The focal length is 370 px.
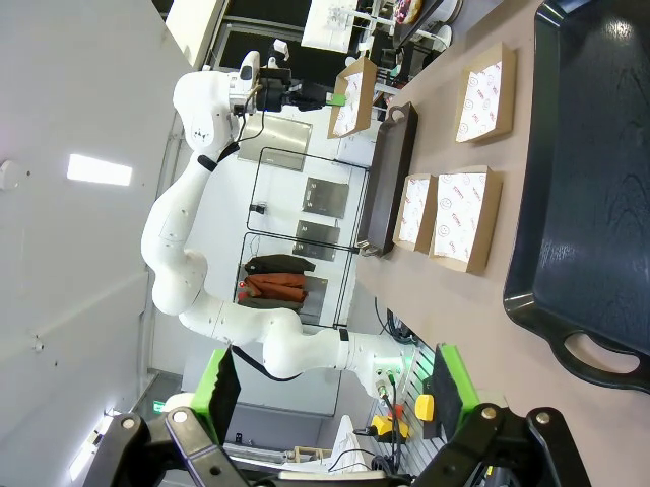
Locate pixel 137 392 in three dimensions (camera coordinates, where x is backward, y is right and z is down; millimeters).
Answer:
(-3999, -2370, 1758)

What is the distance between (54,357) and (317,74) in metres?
4.321

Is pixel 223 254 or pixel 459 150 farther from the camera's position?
pixel 223 254

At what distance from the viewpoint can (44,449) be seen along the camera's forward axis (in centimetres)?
191.7

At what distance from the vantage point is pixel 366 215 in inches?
43.35

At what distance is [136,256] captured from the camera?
3.607m

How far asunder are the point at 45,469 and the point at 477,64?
3.427 metres

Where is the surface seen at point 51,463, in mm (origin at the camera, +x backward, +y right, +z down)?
(-1991, -2192, 1682)

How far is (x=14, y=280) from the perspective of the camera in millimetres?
1654

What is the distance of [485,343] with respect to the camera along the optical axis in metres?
0.424

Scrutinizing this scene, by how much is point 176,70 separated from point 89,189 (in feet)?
6.114

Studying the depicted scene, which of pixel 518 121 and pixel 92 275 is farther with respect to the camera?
pixel 92 275

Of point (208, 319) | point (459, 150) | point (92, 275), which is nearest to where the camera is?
point (459, 150)

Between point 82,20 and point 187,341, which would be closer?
point 82,20

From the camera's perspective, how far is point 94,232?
263.0cm

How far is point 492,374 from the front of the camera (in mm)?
395

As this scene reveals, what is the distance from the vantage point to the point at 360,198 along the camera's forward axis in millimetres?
4472

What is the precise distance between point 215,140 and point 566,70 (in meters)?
0.630

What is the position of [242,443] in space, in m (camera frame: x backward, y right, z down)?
(-4.335, -1.104, 2.524)

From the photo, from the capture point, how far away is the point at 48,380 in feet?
6.779

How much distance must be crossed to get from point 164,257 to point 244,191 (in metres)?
3.737

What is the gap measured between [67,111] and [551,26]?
2.587 m

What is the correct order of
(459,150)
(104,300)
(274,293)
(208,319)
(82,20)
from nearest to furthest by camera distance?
(459,150), (208,319), (82,20), (104,300), (274,293)
